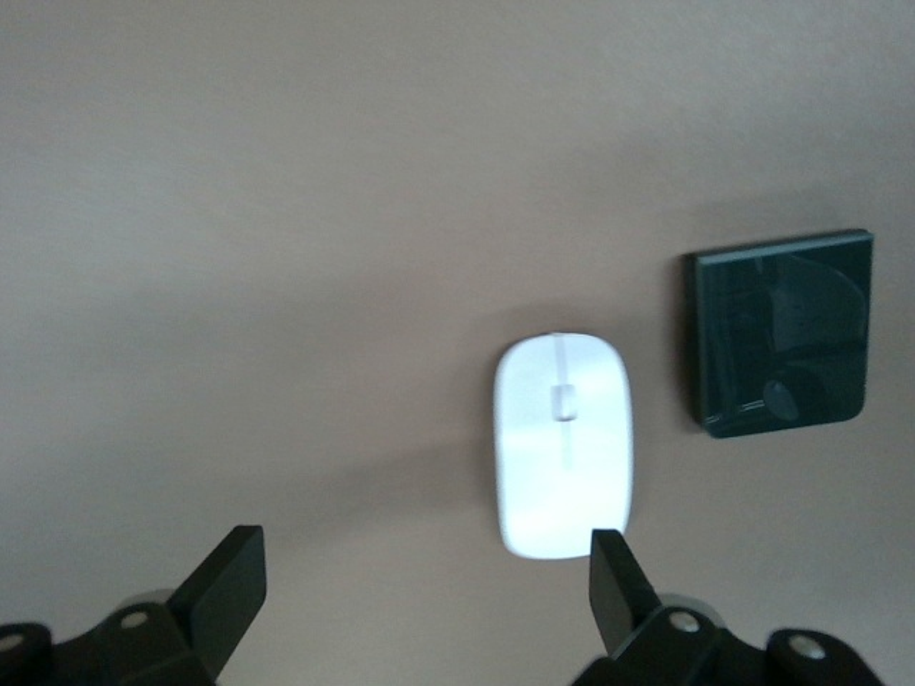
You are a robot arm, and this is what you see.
What lateral and vertical jog brings the TCP onto the line toward the white mouse? right 5.2 cm; up 3.2 cm
How far ahead along the tool axis is the white mouse from the TCP? 6.7 cm
